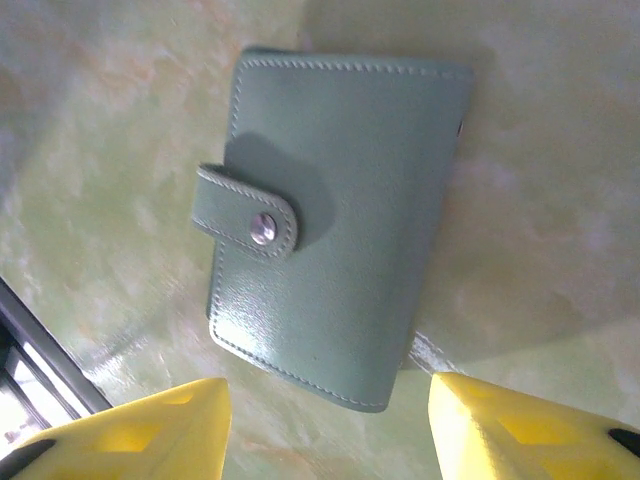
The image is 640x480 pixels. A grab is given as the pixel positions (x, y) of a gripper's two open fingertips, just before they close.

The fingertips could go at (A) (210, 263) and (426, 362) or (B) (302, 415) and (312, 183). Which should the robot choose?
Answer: A

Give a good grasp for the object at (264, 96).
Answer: [[210, 246], [445, 284]]

